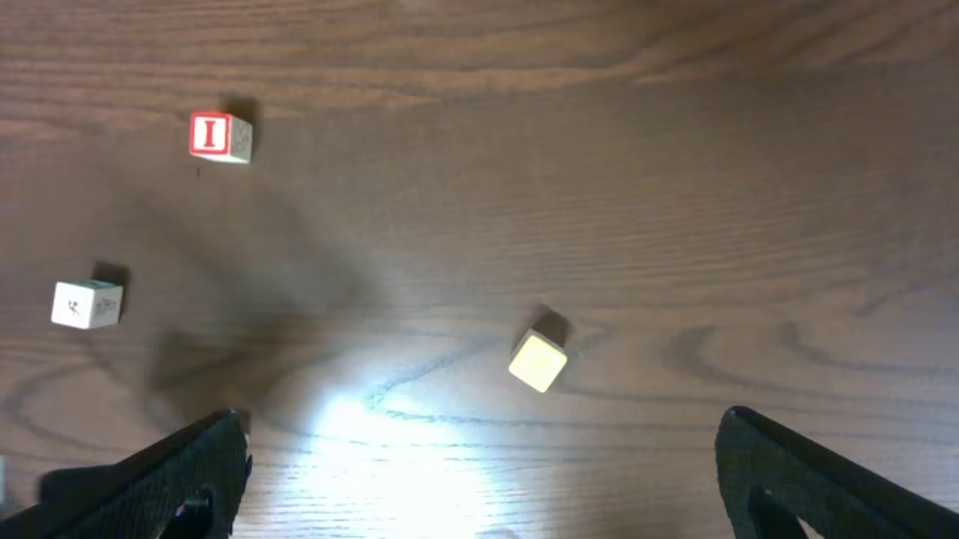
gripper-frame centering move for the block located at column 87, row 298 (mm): left: 288, down: 98
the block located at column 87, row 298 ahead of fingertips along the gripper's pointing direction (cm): 24
